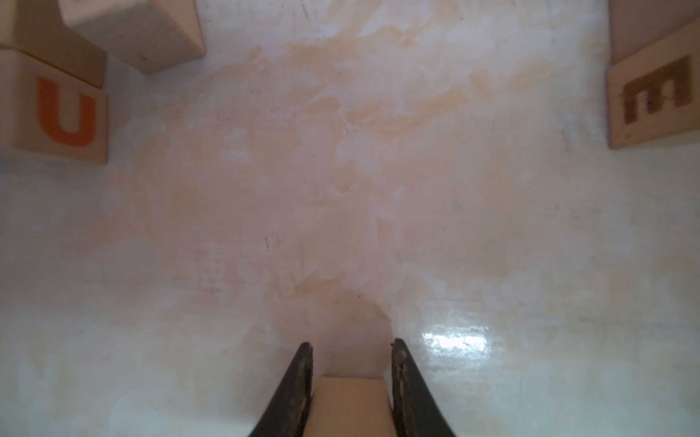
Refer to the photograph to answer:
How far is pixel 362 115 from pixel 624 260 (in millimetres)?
115

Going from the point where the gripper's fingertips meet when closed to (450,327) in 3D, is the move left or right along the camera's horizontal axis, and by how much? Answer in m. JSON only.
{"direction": "right", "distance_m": 0.042}

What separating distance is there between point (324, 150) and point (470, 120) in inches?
2.34

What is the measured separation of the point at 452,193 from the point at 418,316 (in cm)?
4.9

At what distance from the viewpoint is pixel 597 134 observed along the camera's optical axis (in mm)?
95

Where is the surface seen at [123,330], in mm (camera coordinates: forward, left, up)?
(106, 97, -47)

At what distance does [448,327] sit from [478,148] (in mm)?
69

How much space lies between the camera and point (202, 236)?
104 mm

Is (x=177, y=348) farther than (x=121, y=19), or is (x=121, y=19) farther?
(x=177, y=348)

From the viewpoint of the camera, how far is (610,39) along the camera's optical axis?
0.306 ft

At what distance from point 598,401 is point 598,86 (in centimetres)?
11.6

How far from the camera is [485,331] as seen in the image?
0.323 feet

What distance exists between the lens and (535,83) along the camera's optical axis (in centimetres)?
9.6

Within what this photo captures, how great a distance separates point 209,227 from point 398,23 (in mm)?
111

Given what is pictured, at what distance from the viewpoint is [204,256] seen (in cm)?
10.4

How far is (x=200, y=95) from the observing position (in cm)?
10.3

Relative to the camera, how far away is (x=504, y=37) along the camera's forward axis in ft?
0.316

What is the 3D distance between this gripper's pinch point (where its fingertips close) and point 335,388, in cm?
1.3

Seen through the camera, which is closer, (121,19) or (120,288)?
(121,19)

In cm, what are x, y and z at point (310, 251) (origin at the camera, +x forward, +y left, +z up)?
(10.2, 1.5, -1.5)

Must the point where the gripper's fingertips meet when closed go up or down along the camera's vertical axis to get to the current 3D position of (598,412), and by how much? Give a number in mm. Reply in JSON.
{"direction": "down", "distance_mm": 23}

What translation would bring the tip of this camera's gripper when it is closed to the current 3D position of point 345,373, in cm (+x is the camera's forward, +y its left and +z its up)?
(0.6, 0.0, -1.2)

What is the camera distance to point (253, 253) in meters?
0.103

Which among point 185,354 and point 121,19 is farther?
point 185,354

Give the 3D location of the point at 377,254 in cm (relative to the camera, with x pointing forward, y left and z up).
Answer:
(10.0, -1.3, -1.5)
